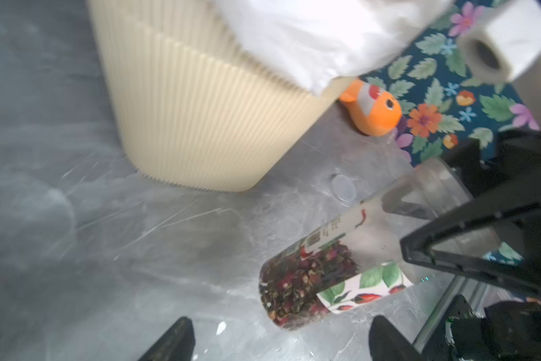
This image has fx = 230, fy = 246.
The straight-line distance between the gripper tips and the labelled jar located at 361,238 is 8 cm.
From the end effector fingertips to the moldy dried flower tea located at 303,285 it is 9 cm.
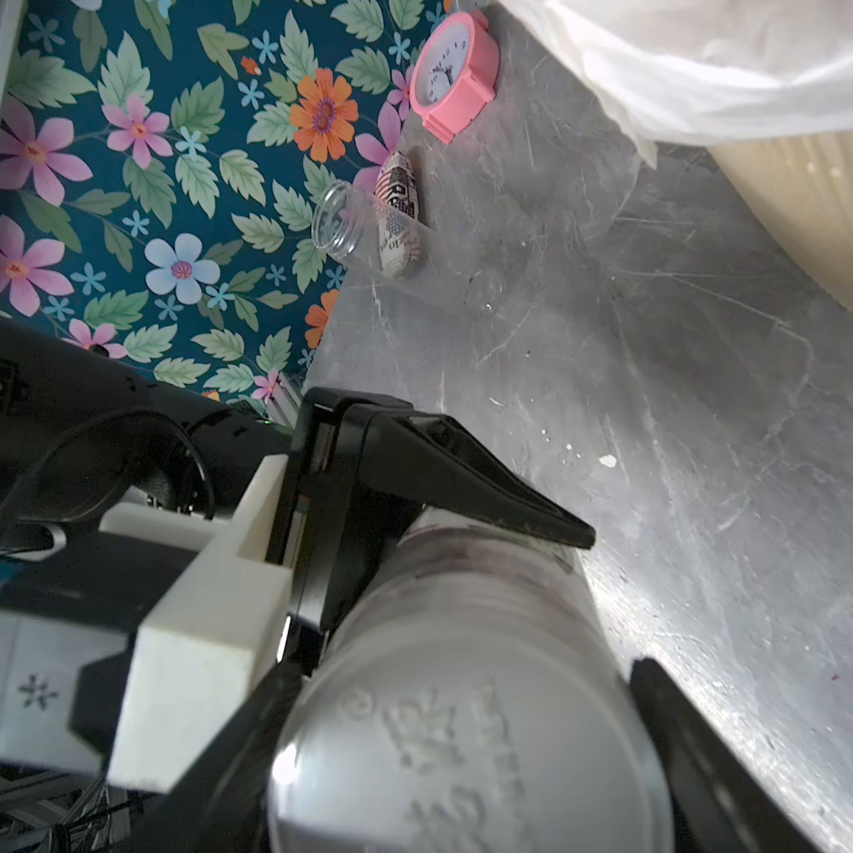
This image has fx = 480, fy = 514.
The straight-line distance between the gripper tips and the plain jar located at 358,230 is 33 cm.
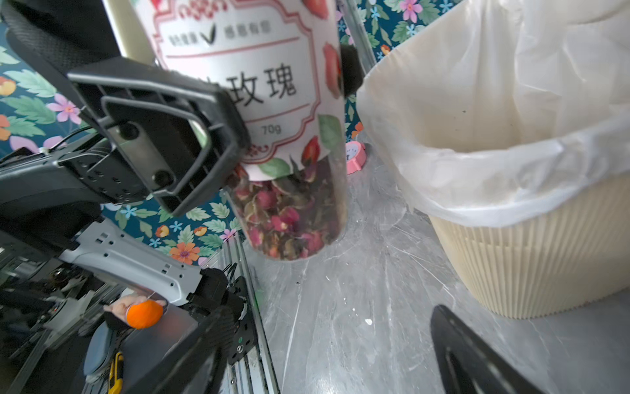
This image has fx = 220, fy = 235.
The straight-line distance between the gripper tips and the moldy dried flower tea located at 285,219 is 4 cm.
